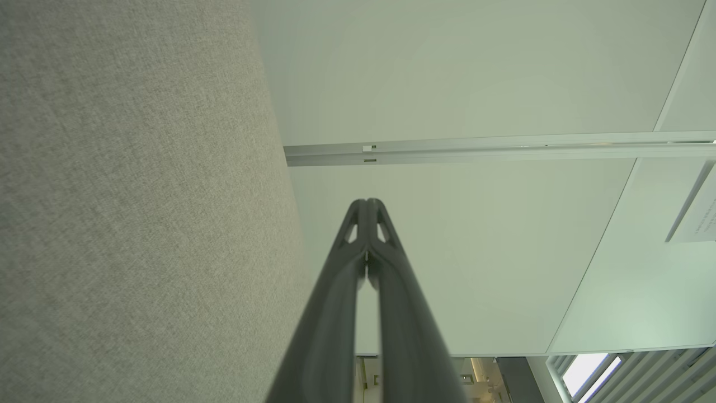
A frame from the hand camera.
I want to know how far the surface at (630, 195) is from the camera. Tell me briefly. Close to 31.0 inches.
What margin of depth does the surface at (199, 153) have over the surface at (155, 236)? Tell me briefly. by 1.7 inches
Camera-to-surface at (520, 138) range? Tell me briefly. The camera is 27.8 inches from the surface at (520, 138).
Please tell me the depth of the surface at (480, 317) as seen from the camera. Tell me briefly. Close to 41.4 inches.
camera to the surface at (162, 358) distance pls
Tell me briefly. 6.6 inches from the camera.
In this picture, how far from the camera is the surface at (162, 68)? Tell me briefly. The camera is 6.9 inches from the surface at (162, 68).
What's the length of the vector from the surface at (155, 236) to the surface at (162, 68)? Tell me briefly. Best guess: 4.3 inches.
